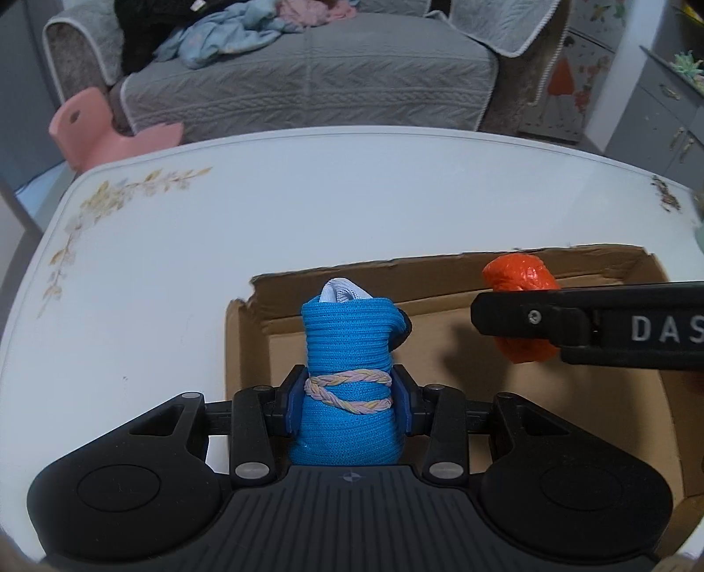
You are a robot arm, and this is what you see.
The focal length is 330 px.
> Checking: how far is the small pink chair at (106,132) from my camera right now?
51.9 centimetres.
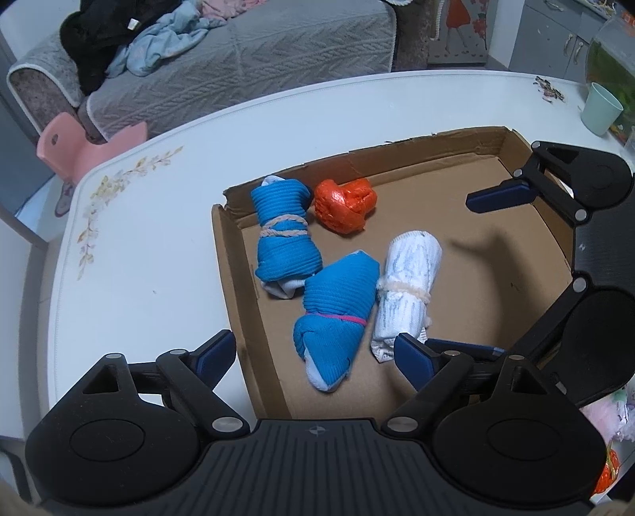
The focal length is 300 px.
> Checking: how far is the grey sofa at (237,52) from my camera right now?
60.6 centimetres.
